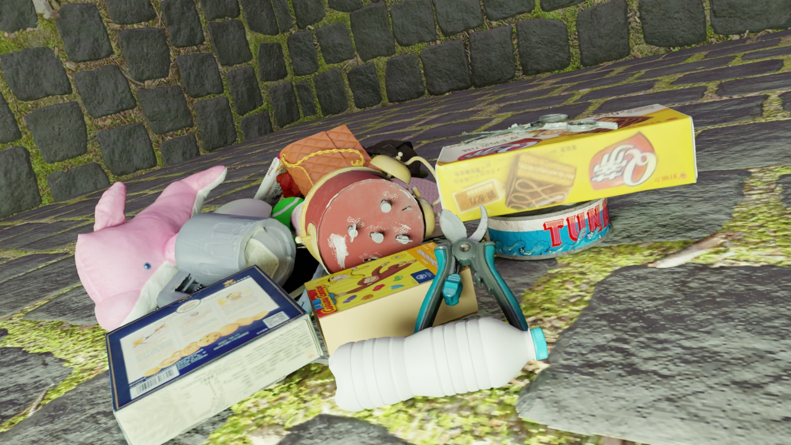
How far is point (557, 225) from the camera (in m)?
0.567
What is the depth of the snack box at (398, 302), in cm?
48.8
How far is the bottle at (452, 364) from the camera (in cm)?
36.4
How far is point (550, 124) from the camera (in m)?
0.554
